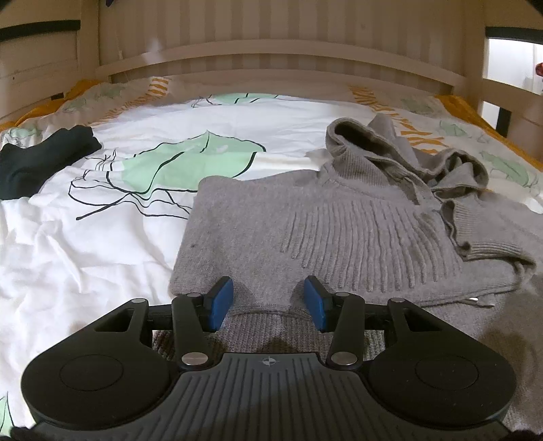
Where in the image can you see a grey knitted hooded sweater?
(339,231)

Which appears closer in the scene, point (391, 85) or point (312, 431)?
point (312, 431)

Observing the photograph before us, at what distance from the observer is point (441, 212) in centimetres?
18.9

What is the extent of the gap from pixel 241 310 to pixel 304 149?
0.296m

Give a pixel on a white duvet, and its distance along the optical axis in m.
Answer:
(85,237), 0.191 m

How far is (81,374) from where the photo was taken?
1.71 inches

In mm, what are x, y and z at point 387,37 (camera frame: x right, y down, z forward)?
(524, -840, 794)

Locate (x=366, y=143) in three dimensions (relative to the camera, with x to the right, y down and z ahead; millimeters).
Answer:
(114, -98, 270)

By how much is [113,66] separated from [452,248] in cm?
144.7

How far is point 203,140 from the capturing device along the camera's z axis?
0.433 m

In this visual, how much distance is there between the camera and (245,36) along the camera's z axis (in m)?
0.873

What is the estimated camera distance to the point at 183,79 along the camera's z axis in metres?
0.941

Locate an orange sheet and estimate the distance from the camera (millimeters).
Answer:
(468,109), 705 millimeters

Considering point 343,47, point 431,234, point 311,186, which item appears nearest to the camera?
point 431,234

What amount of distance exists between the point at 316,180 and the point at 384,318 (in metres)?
0.193

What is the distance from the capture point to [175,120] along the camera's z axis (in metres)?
0.486

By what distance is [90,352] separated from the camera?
0.173ft

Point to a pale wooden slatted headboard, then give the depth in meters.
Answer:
[272,58], 0.921 meters

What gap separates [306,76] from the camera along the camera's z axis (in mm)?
923

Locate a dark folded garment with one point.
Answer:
[37, 163]

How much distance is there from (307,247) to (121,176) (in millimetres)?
280
